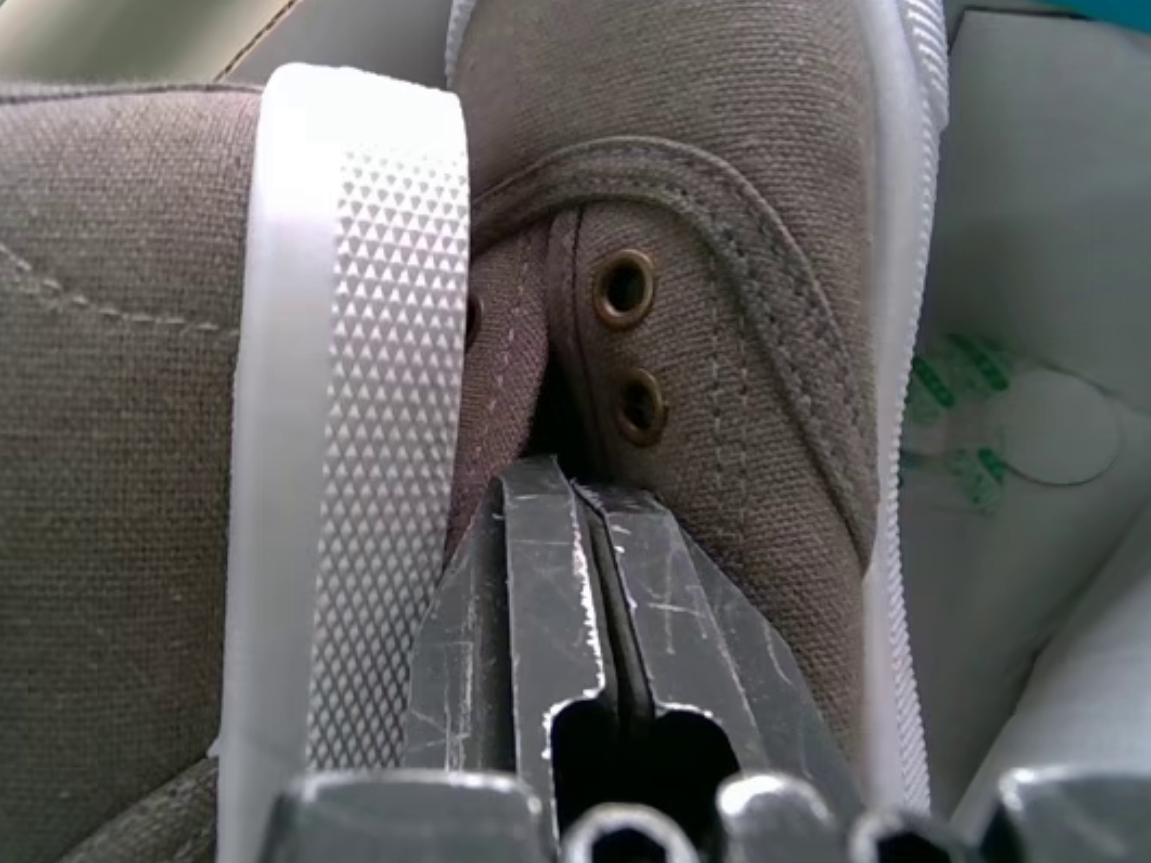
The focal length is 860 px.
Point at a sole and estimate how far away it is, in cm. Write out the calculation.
Pixel: (352, 326)
Edges: (231, 517), (443, 531)
Apparent size = √((443 − 231)² + (531 − 517)²) = 212 px
Real size ≈ 2.1 cm
Distance from the camera = focal length × real size / apparent size = 860 × 2.1 / 212 = 8.5 cm
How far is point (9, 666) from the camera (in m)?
0.088
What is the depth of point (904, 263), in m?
0.105
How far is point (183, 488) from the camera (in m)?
0.089
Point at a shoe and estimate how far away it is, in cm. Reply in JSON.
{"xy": [703, 118], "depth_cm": 10.0}
